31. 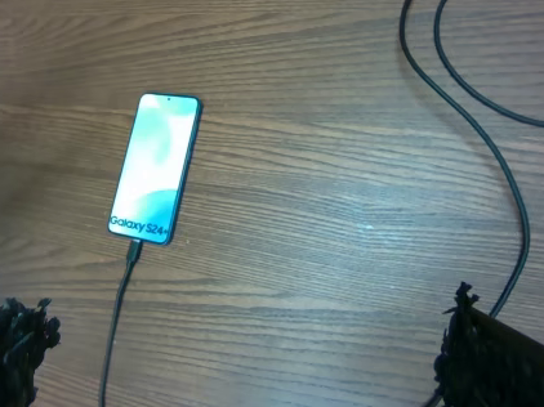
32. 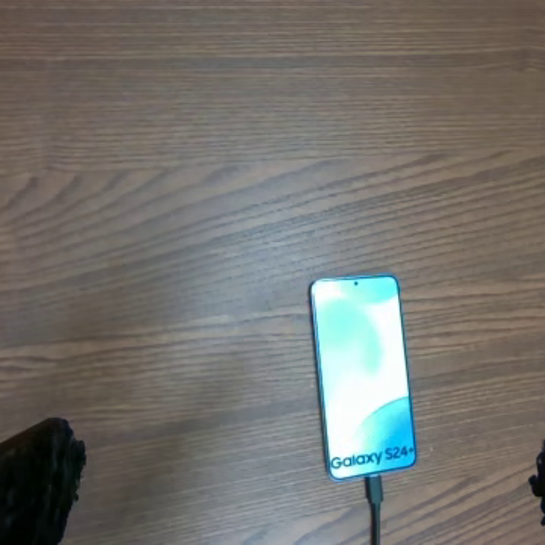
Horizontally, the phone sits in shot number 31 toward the left.
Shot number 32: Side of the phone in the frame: right.
